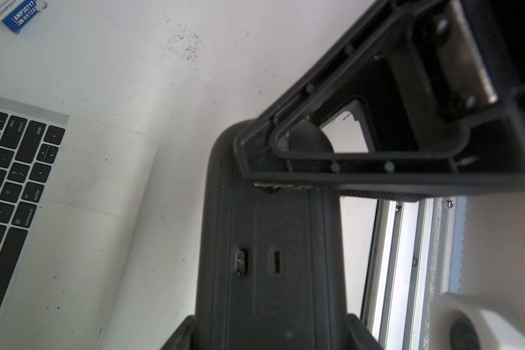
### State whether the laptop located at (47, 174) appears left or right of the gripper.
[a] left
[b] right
[a] left

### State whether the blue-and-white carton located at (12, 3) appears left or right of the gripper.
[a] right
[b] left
[b] left

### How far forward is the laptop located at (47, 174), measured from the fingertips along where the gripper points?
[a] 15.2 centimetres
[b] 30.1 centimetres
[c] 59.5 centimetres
[a] 15.2 centimetres

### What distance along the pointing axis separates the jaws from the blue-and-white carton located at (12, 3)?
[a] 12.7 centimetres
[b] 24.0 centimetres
[b] 24.0 centimetres

